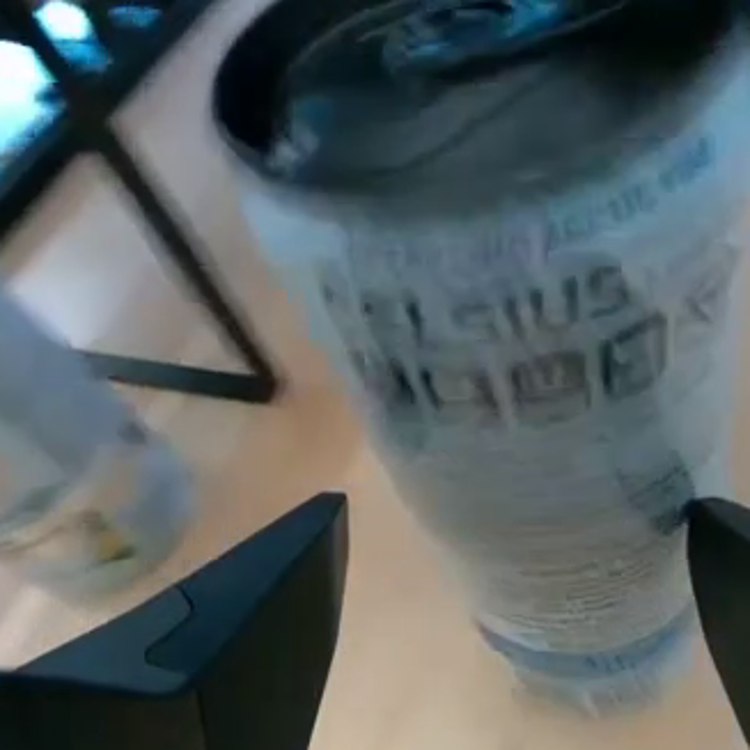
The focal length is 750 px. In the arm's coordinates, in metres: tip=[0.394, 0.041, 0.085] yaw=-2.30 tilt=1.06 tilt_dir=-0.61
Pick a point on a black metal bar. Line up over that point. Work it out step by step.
Black metal bar: at (88, 108)
Where the gripper would land: (513, 522)
Error right in the image ~ -0.090 m
Error up in the image ~ 0.107 m
Image right, in the arm's axes = (cos(yaw), sin(yaw)) = (cos(-2.30), sin(-2.30)) = (-0.666, -0.746)
Image up, in the arm's axes = (-sin(yaw), cos(yaw)) = (0.746, -0.666)
Move = error right * image right + error up * image up = -0.090 * (-0.666, -0.746) + 0.107 * (0.746, -0.666) = (0.140, -0.004) m
Goal = tip + move = (0.394, 0.041) + (0.140, -0.004) = (0.534, 0.037) m
Distance to move = sqrt(0.140**2 + (-0.004)**2) = 0.140 m
Lined up before the move (within 0.02 m)? 0.140 >= 0.02, so no
